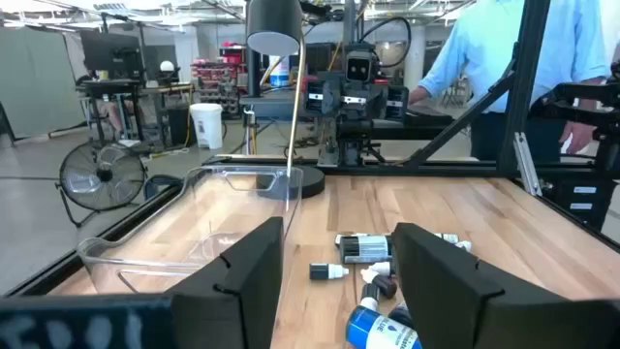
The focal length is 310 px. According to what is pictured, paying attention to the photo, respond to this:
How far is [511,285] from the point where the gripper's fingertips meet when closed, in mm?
55

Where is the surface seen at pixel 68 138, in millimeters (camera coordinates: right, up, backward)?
(-3284, 529, -4169)

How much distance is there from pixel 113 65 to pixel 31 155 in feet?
4.882

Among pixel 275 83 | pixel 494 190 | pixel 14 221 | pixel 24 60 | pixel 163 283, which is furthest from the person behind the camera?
pixel 24 60

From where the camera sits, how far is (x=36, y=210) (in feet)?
8.073

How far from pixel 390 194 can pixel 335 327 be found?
35.3cm

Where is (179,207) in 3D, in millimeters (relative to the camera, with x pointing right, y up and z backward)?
(-198, -45, -465)

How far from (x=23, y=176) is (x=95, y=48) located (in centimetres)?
144.3

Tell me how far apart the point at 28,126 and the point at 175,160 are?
6.802 ft

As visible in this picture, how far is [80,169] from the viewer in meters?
2.497

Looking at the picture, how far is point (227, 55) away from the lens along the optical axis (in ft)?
13.612

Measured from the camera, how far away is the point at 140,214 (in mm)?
501

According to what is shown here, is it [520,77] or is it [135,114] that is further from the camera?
[135,114]

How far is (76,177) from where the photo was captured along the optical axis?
8.072ft

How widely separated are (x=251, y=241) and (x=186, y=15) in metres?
4.822

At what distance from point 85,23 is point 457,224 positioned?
16.358ft

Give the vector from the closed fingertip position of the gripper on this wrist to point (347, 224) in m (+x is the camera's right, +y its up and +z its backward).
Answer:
(0.047, -0.059, -0.412)

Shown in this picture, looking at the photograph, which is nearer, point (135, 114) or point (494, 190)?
point (494, 190)

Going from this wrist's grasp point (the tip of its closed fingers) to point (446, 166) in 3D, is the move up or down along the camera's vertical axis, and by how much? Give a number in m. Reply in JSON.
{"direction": "up", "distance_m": 0.046}

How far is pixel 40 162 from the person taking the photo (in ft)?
11.126

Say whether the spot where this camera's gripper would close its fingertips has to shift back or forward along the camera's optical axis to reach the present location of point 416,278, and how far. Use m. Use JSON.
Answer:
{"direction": "back", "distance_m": 0.023}

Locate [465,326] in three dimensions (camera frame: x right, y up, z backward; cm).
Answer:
(3.2, -3.2, -6.6)

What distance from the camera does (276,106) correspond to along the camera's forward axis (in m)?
1.184

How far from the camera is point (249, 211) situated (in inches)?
18.56

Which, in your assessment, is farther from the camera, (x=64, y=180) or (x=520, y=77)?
(x=64, y=180)

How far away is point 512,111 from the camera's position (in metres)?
0.677

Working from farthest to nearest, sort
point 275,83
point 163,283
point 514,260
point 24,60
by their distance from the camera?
point 24,60 > point 275,83 > point 514,260 > point 163,283
